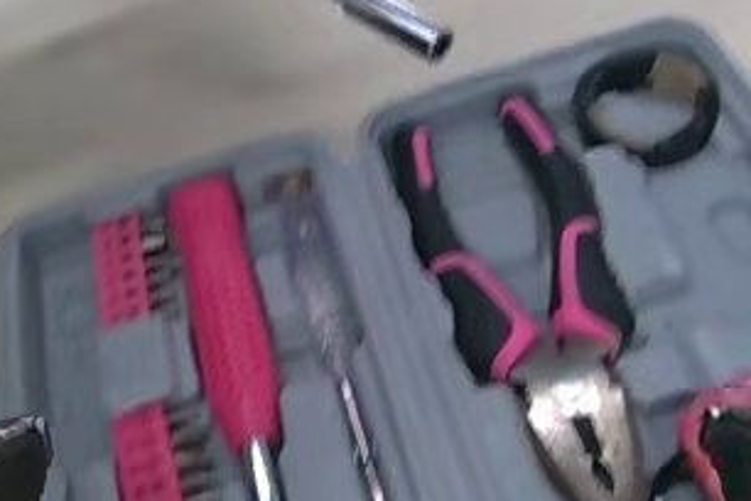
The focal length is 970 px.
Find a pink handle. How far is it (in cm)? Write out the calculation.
Position in the image: (234, 342)
Opposite edges: (192, 322), (261, 306)
Size in pixels = √((261 − 192)² + (322 − 306)²) = 71 px
Actual size ≈ 2.2 cm
Depth = focal length × actual size ÷ size in pixels = 970 × 2.2 ÷ 71 = 30.1 cm
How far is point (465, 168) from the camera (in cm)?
32.1
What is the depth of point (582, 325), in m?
0.260
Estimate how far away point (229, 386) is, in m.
0.279
